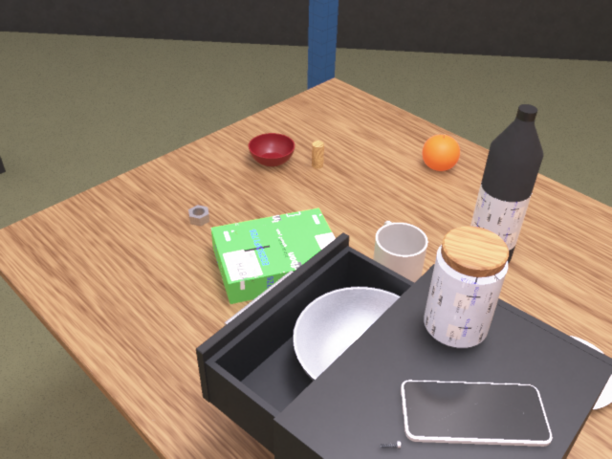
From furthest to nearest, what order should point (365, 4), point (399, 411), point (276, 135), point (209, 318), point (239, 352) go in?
1. point (365, 4)
2. point (276, 135)
3. point (209, 318)
4. point (239, 352)
5. point (399, 411)

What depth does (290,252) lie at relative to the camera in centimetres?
112.5

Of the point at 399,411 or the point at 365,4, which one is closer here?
the point at 399,411

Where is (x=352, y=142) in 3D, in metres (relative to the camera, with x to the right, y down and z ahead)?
(0.110, -0.206, 1.504)

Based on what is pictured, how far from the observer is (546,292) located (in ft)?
3.726

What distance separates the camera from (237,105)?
337.2 centimetres

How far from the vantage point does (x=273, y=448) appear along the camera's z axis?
2.433 feet

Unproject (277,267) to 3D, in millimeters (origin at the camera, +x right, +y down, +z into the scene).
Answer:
(-49, 66, 1096)

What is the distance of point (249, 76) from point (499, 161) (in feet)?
9.115

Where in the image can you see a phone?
(474, 413)

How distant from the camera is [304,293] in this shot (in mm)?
854

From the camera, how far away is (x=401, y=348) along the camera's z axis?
73.1cm

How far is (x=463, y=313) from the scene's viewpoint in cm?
68.9

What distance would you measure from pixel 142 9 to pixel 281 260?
10.678ft

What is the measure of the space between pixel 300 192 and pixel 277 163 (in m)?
0.094

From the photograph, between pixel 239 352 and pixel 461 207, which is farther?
pixel 461 207

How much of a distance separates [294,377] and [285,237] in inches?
14.68

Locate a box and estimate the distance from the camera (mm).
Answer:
(267, 250), 1130 mm

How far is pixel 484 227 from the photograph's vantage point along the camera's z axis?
3.725 feet
